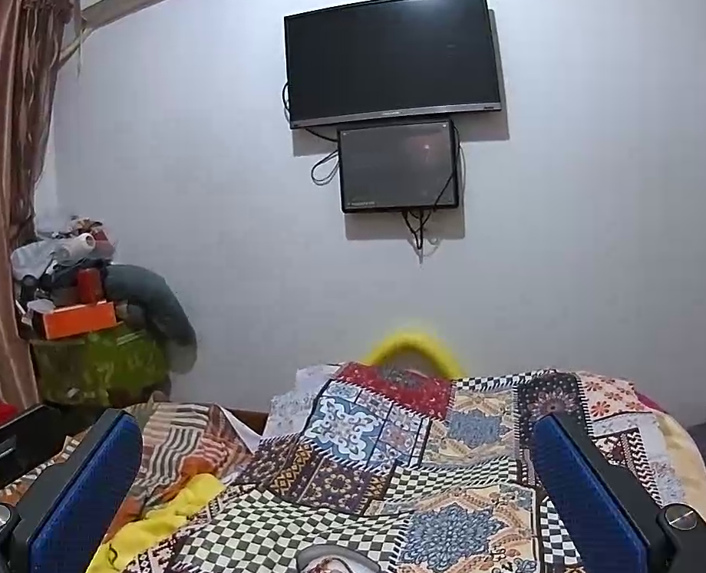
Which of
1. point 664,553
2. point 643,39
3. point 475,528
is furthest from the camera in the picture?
point 643,39

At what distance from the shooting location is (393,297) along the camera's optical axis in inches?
66.16

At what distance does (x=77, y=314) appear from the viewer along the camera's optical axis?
1.496 meters

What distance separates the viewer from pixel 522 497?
0.578 m

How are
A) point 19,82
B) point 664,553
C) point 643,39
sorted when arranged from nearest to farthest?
point 664,553 < point 643,39 < point 19,82

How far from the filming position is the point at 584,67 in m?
1.357

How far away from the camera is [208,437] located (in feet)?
3.850

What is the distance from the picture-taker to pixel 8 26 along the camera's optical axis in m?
1.552

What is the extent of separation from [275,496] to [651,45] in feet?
5.754

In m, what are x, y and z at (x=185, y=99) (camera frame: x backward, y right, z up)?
(-1.776, -0.690, 0.780)

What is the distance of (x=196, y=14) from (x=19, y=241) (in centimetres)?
131.5

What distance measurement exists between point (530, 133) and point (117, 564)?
1.596 m

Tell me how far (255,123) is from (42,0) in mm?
1427

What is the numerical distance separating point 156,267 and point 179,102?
0.716 m

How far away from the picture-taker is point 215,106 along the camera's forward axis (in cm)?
174.3

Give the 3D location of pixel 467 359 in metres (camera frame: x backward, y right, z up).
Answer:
(-1.645, 0.409, -0.259)

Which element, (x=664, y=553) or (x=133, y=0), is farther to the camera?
(x=133, y=0)

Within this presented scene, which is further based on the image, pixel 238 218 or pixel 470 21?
pixel 238 218

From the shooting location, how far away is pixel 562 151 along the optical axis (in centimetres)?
143.5

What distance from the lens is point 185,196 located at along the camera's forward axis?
6.039 ft

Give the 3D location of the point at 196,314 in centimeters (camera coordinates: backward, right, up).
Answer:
(-191.2, -65.2, -11.9)

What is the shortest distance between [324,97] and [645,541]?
165.0 cm
